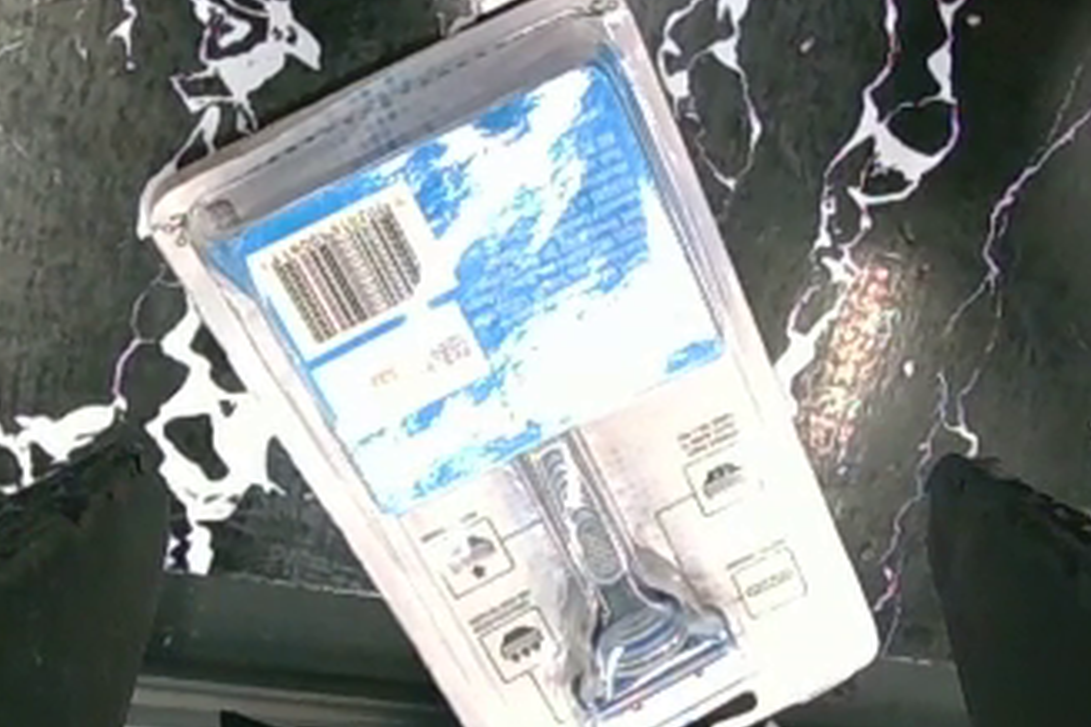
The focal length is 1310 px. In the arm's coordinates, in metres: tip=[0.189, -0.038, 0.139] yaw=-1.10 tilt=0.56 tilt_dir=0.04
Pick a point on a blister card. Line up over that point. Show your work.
Blister card: pixel (468, 278)
Going straight down, the gripper lands at: (415, 202)
Offset right in the image ≈ 0.010 m
Offset up in the image ≈ -0.016 m
Image right, in the arm's axes = (cos(yaw), sin(yaw)) = (cos(-1.10), sin(-1.10)) = (0.454, -0.891)
Image up, in the arm's axes = (-sin(yaw), cos(yaw)) = (0.891, 0.454)
Move = offset right · image right + offset up · image up = 0.010 · (0.454, -0.891) + (-0.016) · (0.891, 0.454) = (-0.010, -0.016) m
Target = tip + move = (0.189, -0.038) + (-0.010, -0.016) = (0.179, -0.054) m
Length of the move = √((-0.010)² + (-0.016)²) = 0.019 m
Lined up before moving (within 0.02 m)? 0.019 < 0.02, so yes
